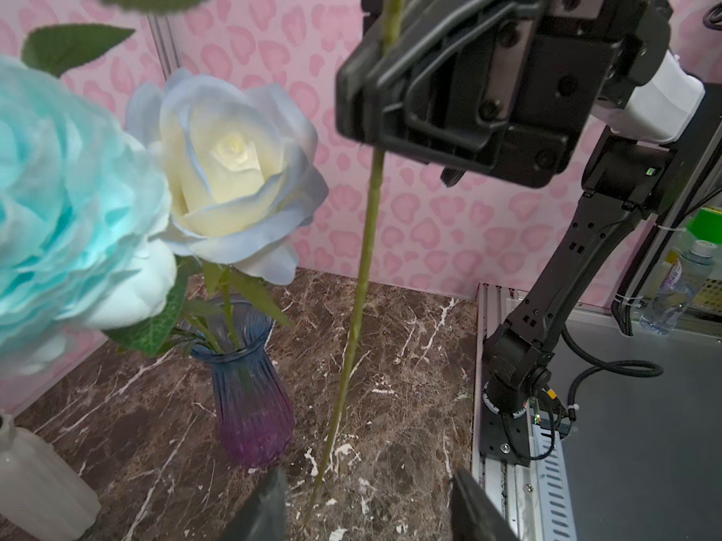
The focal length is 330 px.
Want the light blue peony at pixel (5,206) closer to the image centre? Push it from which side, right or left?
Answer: left
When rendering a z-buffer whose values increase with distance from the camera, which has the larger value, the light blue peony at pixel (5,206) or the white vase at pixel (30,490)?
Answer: the white vase
